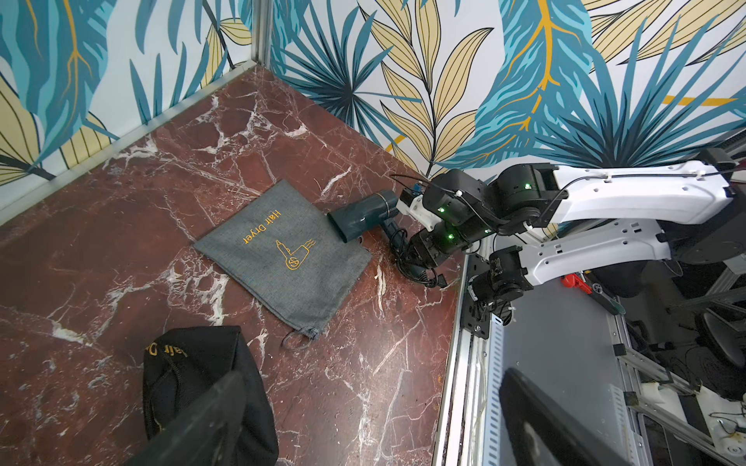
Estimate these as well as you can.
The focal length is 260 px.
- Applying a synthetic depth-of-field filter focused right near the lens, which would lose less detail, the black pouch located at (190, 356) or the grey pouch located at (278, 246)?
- The black pouch
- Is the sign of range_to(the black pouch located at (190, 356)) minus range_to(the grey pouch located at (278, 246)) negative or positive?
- Negative
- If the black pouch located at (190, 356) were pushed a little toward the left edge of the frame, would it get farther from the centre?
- Yes
